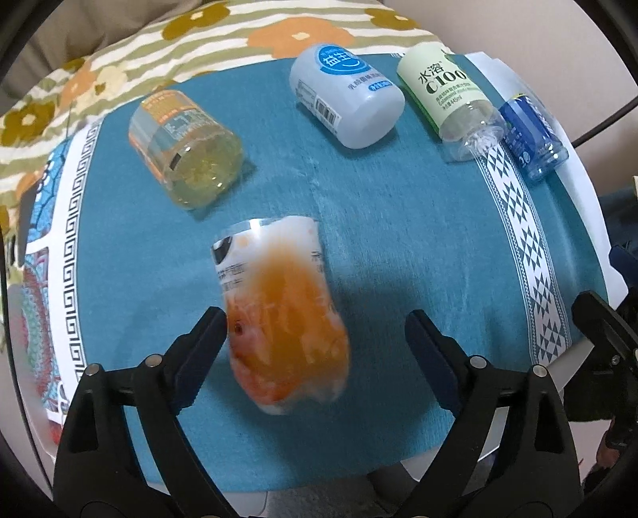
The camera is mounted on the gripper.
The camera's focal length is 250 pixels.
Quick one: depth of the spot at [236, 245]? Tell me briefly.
Roughly 10.4 cm from the viewpoint.
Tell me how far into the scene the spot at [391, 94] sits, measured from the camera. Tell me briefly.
That's 13.6 cm.
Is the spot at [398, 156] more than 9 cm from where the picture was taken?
yes
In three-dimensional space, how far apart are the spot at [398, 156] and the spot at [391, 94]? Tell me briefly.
It comes to 5.9 cm.
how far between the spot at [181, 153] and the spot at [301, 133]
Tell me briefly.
Best guess: 10.4 cm.
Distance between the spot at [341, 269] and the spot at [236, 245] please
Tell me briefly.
Roughly 7.6 cm in a straight line.
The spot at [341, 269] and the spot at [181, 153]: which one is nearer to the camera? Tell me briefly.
The closer one is the spot at [181, 153].
